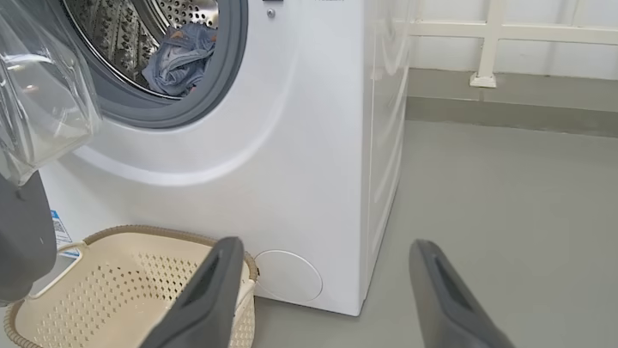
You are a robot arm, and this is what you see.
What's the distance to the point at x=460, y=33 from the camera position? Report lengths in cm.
The depth is 103 centimetres.
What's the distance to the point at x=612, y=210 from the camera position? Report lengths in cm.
The depth is 79 centimetres.
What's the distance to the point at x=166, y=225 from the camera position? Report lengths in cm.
The depth is 60 centimetres.
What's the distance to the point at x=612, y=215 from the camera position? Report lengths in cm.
The depth is 78 centimetres.
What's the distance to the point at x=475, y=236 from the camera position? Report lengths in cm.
The depth is 75 centimetres.
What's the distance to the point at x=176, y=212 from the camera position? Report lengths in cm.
The depth is 58 centimetres.
